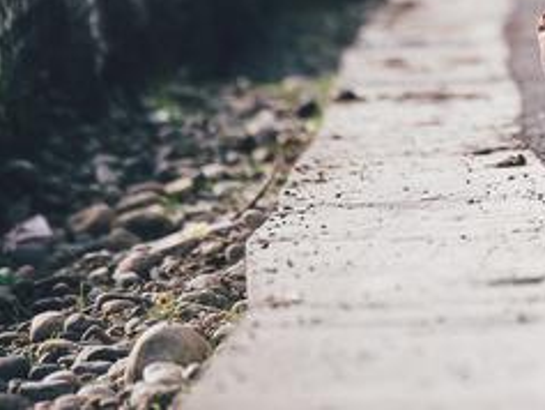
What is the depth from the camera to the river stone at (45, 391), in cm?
1225.0
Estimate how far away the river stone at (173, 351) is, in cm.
1169.5
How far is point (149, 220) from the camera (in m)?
16.953
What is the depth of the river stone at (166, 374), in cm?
1134.4
